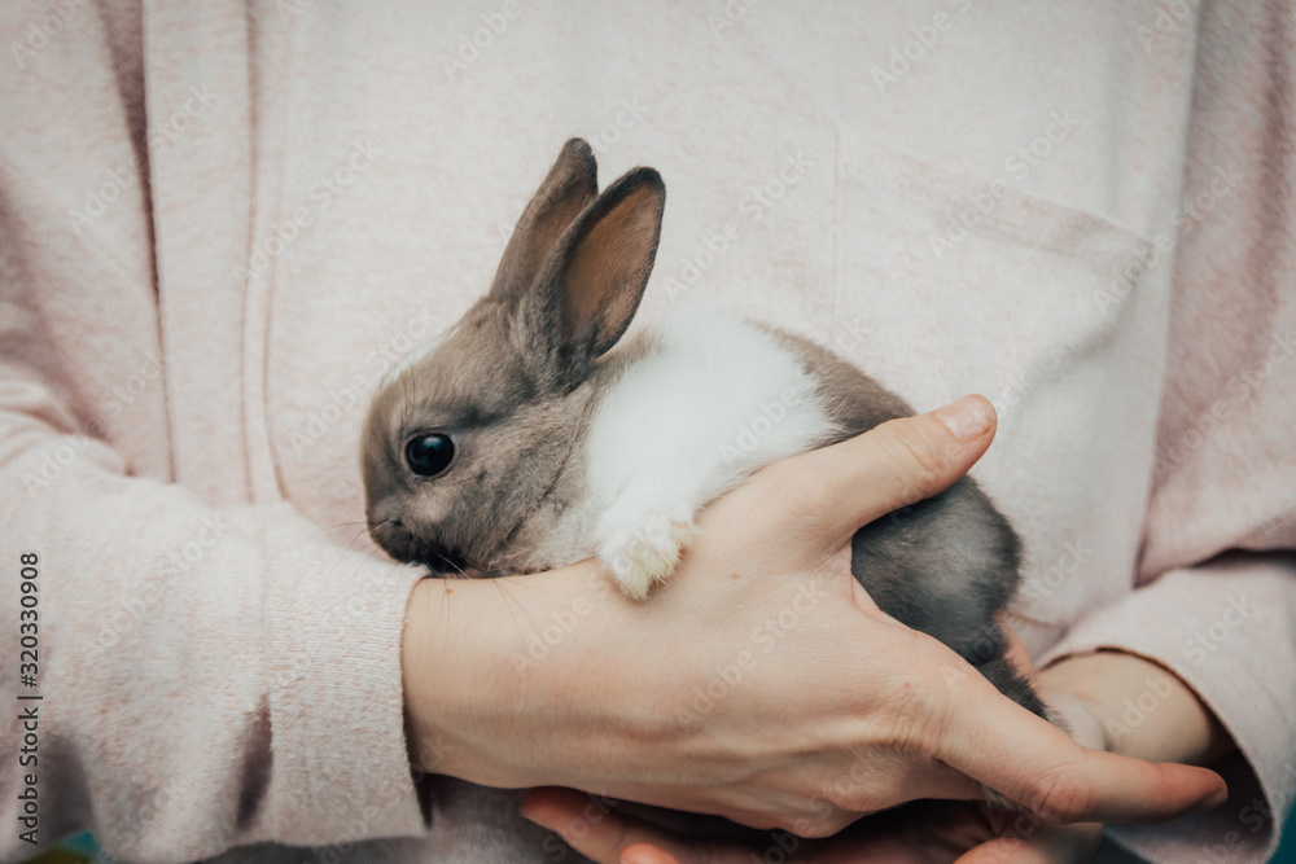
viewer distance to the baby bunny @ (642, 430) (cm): 20.8
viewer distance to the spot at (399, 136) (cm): 23.8
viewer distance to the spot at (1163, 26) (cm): 26.0
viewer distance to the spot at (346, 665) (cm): 18.1
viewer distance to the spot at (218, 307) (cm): 22.9
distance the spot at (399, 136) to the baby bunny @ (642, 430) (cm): 10.3
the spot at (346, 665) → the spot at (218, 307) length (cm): 10.2
